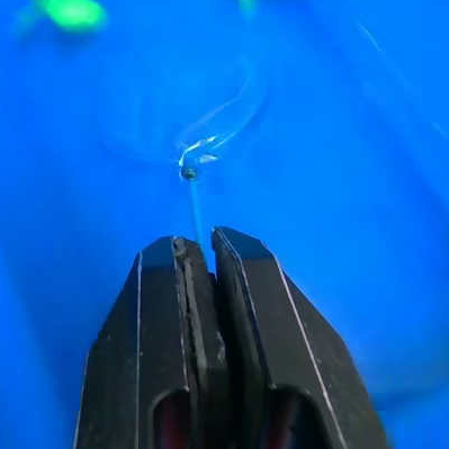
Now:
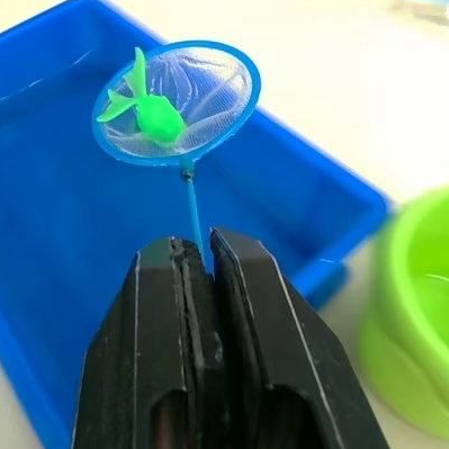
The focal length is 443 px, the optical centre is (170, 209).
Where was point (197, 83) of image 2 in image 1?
out of view
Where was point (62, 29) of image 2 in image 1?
out of view
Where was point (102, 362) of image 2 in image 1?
on the gripper
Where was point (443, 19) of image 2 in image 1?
out of view
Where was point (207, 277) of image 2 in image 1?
on the gripper
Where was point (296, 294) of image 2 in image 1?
on the gripper
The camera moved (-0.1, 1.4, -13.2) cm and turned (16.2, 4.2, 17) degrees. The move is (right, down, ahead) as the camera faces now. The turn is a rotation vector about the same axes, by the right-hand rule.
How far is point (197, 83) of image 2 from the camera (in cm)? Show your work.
Same point in image 1: out of view, so can't triangulate
Estimated depth ≈ 19.0 cm
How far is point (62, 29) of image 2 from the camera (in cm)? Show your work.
Same point in image 1: out of view, so can't triangulate
Estimated depth ≈ 35.6 cm
